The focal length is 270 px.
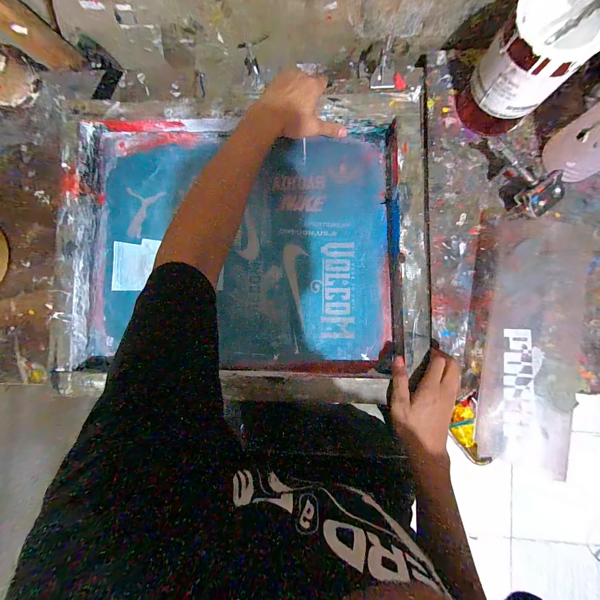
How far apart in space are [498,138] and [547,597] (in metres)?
1.63

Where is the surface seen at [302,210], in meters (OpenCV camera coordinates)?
(0.004, -0.149, 0.451)

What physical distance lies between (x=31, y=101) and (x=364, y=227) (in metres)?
0.64

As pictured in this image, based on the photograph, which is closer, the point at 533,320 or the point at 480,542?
the point at 533,320

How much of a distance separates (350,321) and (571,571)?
152.2 centimetres

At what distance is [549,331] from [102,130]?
0.80 m

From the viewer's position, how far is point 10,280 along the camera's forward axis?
0.49 m

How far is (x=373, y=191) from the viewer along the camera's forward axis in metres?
0.45

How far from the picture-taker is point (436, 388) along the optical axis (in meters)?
0.36

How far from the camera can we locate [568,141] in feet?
1.29

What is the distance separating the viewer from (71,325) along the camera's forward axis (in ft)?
1.37

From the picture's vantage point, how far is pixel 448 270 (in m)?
0.44

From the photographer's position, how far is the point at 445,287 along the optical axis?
43.7 cm

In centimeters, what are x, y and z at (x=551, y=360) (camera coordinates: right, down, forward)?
(38.2, 9.2, 41.0)

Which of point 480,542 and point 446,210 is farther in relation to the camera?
point 480,542

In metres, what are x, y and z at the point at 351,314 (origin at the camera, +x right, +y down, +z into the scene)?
(0.084, 0.023, 0.438)

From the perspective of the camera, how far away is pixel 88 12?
1.453 feet

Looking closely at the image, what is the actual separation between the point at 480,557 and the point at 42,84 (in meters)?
1.85

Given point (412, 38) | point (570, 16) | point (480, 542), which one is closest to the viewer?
point (570, 16)

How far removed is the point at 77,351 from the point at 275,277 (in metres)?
0.33

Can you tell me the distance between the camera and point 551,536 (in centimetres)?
106.5

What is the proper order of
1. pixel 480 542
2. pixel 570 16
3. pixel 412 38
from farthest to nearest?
pixel 480 542
pixel 412 38
pixel 570 16
